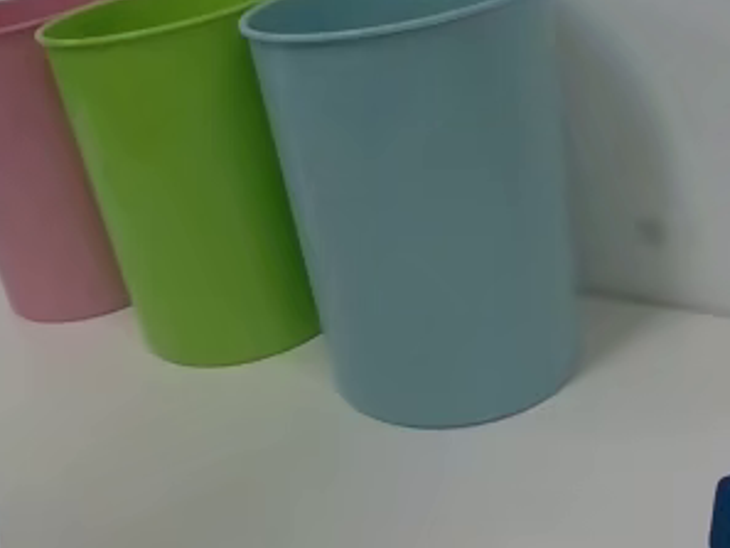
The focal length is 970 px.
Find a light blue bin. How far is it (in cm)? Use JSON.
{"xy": [421, 151], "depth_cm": 45.4}
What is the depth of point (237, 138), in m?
0.57
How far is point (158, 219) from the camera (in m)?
0.59
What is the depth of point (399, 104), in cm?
44.3
